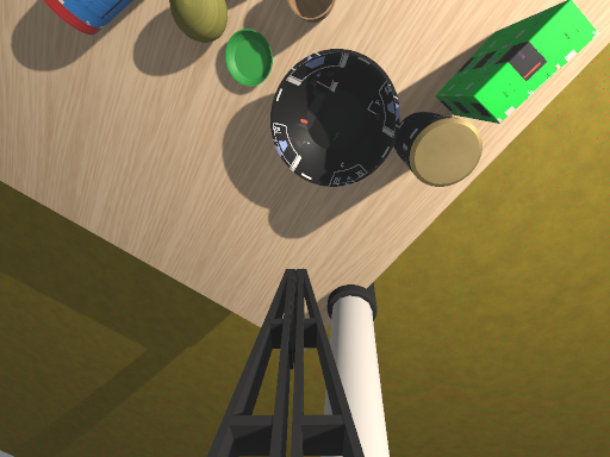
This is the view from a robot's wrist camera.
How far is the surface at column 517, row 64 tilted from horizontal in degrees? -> 1
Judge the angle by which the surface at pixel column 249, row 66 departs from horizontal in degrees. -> 0
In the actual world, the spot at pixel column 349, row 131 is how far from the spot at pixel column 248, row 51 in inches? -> 6.6
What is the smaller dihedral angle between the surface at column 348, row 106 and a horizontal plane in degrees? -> 0
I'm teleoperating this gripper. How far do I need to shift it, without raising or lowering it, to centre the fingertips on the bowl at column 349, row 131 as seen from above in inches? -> 1.6
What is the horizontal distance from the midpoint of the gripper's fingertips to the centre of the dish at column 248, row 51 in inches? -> 6.3
